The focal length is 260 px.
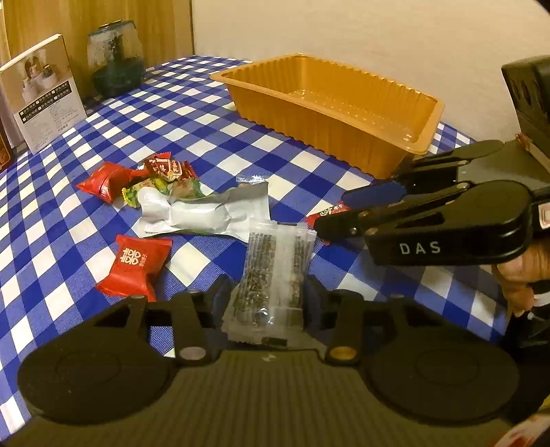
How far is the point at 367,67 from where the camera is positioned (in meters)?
0.412

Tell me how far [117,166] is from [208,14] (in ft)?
1.908

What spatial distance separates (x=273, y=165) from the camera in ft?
0.867

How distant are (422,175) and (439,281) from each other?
0.285 ft

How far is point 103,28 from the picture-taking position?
32.2cm

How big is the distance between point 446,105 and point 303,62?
0.912 feet

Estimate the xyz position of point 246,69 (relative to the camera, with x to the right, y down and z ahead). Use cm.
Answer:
(-3.0, -20.9, 32.1)

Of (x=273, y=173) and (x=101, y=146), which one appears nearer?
(x=273, y=173)

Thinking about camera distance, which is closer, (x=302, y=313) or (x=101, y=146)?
(x=302, y=313)

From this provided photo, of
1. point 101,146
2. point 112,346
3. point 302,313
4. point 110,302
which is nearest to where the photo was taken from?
point 112,346

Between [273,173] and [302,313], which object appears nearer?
[302,313]

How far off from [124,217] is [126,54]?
40.8cm

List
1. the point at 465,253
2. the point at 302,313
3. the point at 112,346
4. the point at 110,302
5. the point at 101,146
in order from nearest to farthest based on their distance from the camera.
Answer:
the point at 112,346
the point at 465,253
the point at 302,313
the point at 110,302
the point at 101,146

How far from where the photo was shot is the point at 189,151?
284 mm

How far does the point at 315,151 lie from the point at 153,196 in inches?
7.18

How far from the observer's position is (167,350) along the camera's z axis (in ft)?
0.450

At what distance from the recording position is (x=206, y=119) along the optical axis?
0.340 meters

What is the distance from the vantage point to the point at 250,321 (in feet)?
0.435

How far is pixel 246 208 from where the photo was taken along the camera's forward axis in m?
0.201

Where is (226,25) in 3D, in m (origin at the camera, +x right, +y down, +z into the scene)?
(-0.108, -0.498, 0.527)

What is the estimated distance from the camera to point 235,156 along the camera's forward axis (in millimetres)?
275

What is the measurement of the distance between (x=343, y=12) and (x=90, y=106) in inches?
21.53

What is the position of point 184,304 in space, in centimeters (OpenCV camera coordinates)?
(-3.1, 3.2, 8.8)
